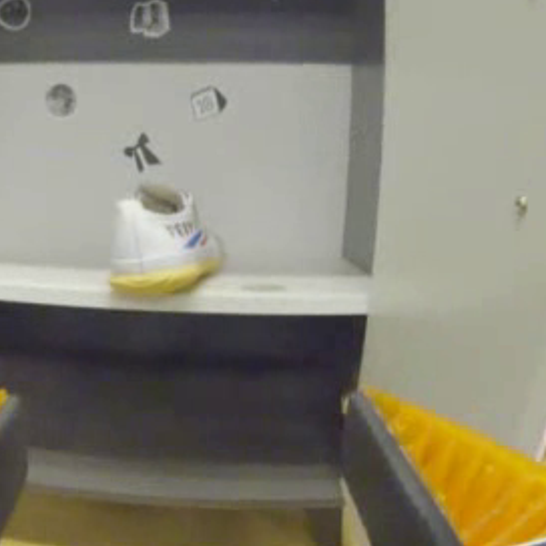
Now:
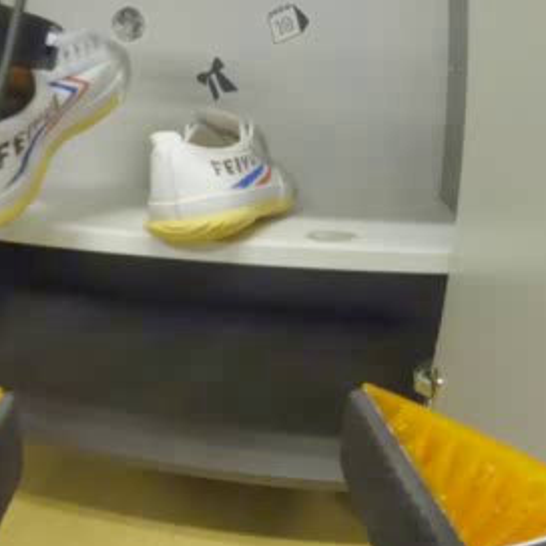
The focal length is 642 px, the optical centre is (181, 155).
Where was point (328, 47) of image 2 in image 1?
[243, 125]
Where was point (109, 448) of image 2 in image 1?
[71, 485]
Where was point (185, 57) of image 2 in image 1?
[114, 132]
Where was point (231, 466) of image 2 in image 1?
[187, 494]
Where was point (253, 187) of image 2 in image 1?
[199, 247]
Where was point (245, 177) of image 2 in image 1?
[192, 238]
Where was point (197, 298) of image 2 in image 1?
[123, 351]
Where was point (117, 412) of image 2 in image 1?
[71, 454]
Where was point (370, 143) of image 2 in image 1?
[282, 209]
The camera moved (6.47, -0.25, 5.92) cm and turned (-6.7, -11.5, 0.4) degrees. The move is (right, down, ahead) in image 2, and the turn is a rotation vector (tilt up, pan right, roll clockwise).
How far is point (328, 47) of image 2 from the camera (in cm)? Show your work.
In image 1: (243, 125)
Lens distortion: too large to triangulate
Depth ≈ 63.8 cm
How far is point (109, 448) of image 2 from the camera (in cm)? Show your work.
In image 1: (71, 485)
Lens distortion: too large to triangulate
Depth ≈ 45.1 cm
